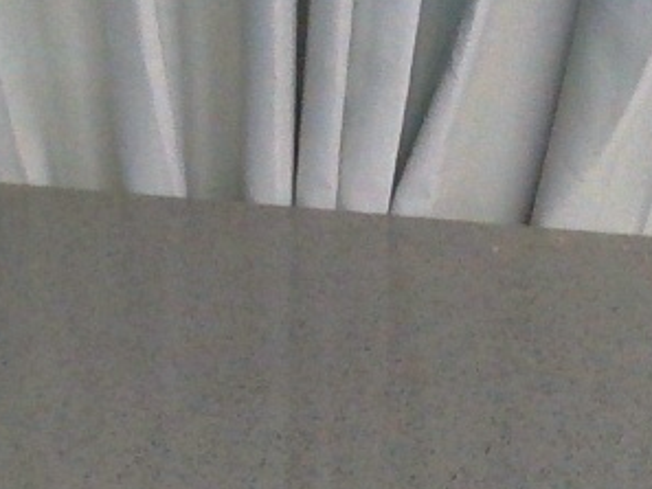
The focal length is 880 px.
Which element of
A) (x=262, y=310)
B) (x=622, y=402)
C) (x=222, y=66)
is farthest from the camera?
(x=222, y=66)

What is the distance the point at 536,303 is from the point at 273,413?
19.9 centimetres

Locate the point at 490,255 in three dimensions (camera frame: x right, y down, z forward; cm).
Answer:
(11.2, 0.8, 62.4)

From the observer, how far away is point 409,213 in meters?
0.67

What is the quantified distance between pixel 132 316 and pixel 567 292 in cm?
28.0

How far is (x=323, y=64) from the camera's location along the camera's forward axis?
24.26 inches

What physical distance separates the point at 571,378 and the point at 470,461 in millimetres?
97

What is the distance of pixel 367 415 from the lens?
470 millimetres

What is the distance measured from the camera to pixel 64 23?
0.66 metres

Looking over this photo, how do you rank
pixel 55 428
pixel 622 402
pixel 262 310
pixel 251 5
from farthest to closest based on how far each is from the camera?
pixel 251 5 > pixel 262 310 > pixel 622 402 > pixel 55 428

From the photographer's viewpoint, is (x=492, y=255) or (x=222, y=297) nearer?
(x=222, y=297)

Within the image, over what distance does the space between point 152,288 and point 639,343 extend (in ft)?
0.99

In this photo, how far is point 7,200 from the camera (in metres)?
0.68

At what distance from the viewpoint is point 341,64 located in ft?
2.01

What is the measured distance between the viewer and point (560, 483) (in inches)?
17.01

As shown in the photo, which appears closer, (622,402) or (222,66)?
(622,402)

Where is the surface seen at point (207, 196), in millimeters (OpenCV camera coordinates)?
(-97, -39, 711)

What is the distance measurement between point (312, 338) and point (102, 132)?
0.914ft

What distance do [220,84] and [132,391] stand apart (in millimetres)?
278

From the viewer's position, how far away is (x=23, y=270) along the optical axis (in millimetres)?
586

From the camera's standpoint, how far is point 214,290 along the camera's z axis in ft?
1.88

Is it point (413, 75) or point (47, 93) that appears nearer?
point (413, 75)

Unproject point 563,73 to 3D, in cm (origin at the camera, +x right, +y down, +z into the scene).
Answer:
(15.7, -11.4, 61.8)
